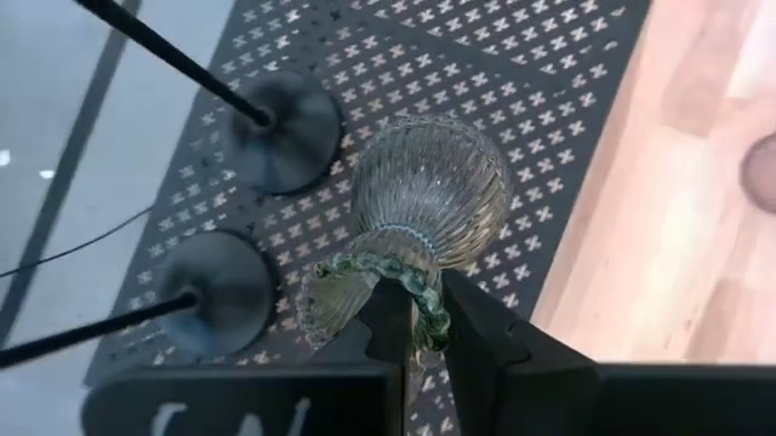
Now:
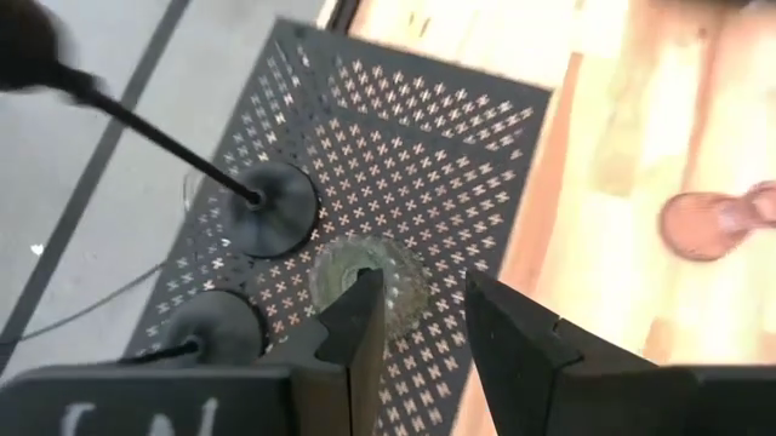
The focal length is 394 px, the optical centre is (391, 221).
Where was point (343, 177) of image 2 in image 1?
[373, 96]
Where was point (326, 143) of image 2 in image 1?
[352, 50]
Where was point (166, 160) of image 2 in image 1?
[170, 83]
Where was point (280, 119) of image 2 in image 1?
[293, 17]
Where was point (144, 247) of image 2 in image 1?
[153, 176]
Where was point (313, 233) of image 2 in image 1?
[334, 166]
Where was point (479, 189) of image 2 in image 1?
[547, 117]
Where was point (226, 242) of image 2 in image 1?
[227, 175]
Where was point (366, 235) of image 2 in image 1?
[402, 171]
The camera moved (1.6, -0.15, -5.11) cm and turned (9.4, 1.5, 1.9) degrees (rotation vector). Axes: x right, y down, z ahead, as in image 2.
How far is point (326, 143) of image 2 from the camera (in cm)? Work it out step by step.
Same point in image 1: (352, 50)
Lens distortion: small
With the camera's turn undone = (352, 50) rotated by (-9.4, -1.5, -1.9) degrees = (340, 123)
Parallax in y = 123 − 143 = -20 px
Pixels from centre = 123 − 221 = -98 px
Depth = (focal length × move down − pixels from centre × move ahead) ÷ parallax = (394 × (-0.15) − (-98) × (-5.11)) ÷ (-20) = (-59.1 − 500.78) ÷ (-20) = -559.88 ÷ (-20) = 28.0 cm
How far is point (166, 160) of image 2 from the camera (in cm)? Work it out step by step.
Same point in image 1: (170, 83)
Lens distortion: small
With the camera's turn undone = (170, 83) rotated by (-9.4, -1.5, -1.9) degrees = (162, 158)
Parallax in x = 162 − 166 = -4 px, too small to triangulate
Depth ≈ 142.2 cm
